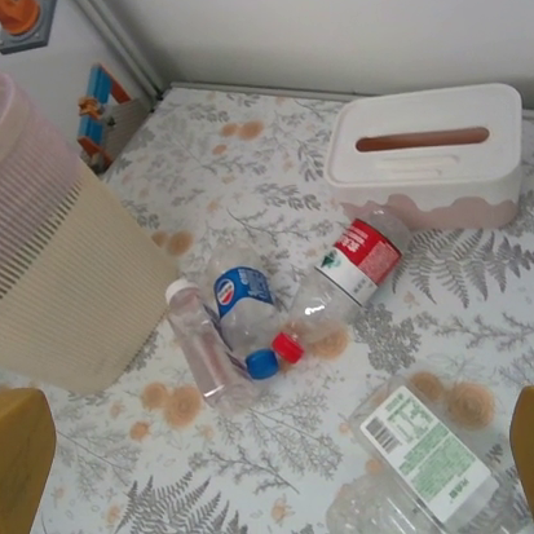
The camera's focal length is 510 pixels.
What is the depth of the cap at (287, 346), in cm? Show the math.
Real size: about 3.3 cm
Opposite edges: (275, 336), (301, 359)
Size in pixels = sqrt((301 - 275)^2 + (359 - 336)^2) = 35 px
Depth = focal length * real size / size in pixels = 510 * 3.3 / 35 = 48.1 cm
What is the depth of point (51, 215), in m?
0.457
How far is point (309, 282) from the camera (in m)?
0.503
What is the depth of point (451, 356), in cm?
46.7
